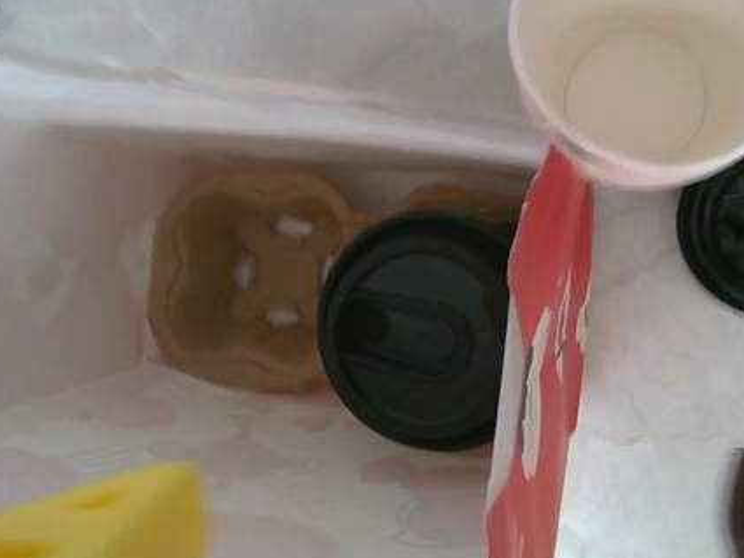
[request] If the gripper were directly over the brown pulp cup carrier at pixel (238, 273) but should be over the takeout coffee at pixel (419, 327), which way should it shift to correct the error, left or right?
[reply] right
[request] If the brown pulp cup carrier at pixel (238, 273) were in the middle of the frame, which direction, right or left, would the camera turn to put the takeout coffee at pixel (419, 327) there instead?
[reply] right
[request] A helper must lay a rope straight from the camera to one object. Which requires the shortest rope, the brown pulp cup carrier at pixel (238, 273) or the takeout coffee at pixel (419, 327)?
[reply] the takeout coffee
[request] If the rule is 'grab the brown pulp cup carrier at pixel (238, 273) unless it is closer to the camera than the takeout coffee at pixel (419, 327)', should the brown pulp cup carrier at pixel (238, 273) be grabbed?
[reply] yes
